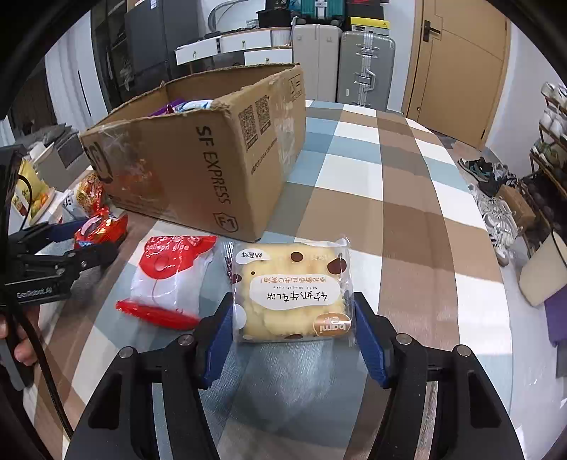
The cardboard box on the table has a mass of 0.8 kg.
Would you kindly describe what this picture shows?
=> Black gripper jaws reach towards wrapped snack packs on a striped table, with an open cardboard box beside them and suitcases, shoes and a door in the background.
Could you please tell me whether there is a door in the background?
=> Yes, there is.
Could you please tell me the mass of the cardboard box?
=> The cardboard box has a mass of 0.8 kg.
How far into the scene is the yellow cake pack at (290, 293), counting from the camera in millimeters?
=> It's about 108mm away.
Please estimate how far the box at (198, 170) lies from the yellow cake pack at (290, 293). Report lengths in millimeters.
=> I get 83mm.
